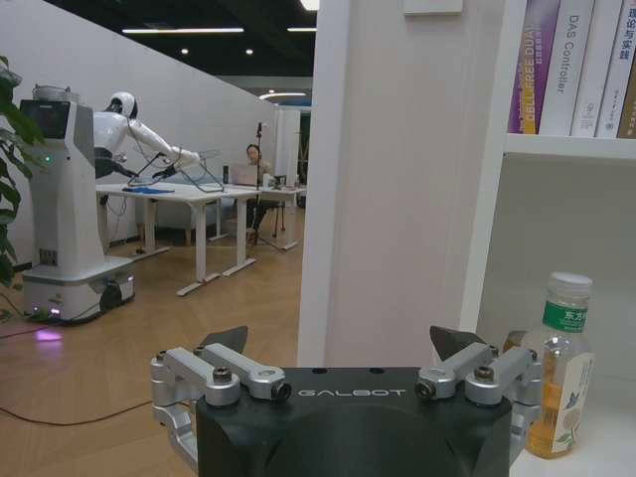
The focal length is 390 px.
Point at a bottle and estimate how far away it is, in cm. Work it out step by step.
Location: (568, 357)
Opposite edges: (555, 272), (560, 455)
Apparent size = sqrt((560 - 555)^2 + (455 - 272)^2) = 183 px
Actual size ≈ 20.3 cm
Depth = focal length * actual size / apparent size = 390 * 20.3 / 183 = 43.3 cm
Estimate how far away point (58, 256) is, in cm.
223.1
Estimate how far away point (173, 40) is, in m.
5.748
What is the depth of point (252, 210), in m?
4.534
